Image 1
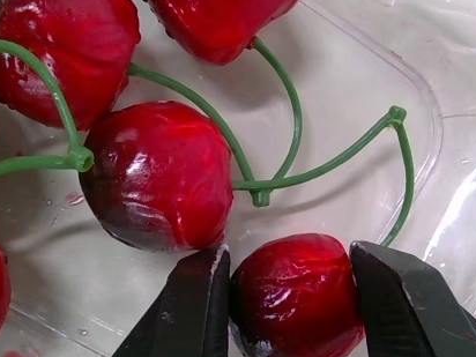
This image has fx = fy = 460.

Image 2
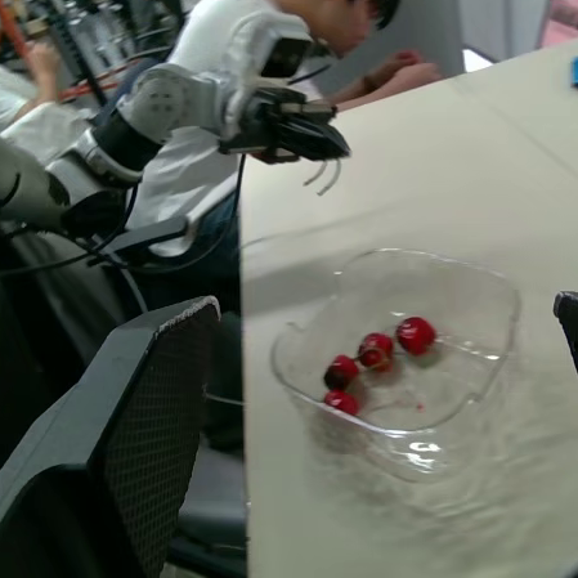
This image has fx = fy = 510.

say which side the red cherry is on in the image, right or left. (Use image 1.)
left

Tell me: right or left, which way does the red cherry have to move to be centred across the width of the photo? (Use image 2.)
left

